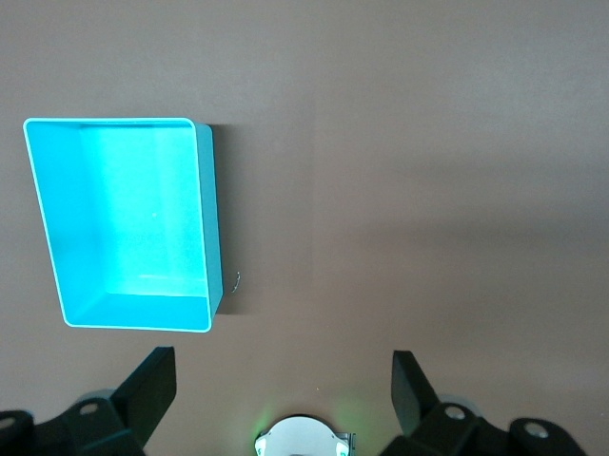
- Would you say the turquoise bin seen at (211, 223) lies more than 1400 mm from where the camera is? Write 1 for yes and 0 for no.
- 0
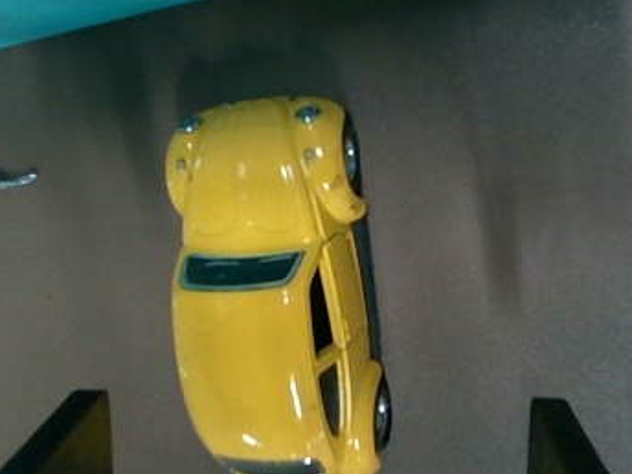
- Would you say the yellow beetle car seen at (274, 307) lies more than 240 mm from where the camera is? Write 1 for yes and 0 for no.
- 0
